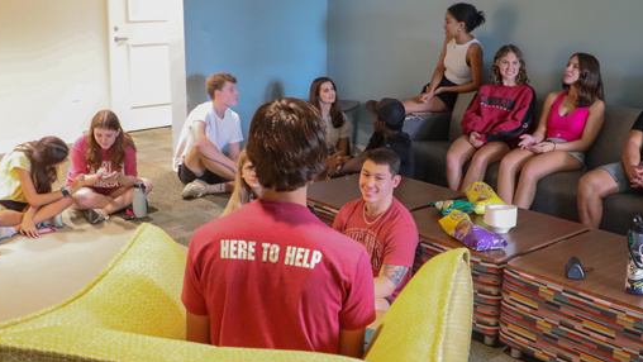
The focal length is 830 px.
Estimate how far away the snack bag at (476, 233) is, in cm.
321.5
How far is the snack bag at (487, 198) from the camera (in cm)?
361.9
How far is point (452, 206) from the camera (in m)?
3.59
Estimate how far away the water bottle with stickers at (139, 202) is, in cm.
475.8
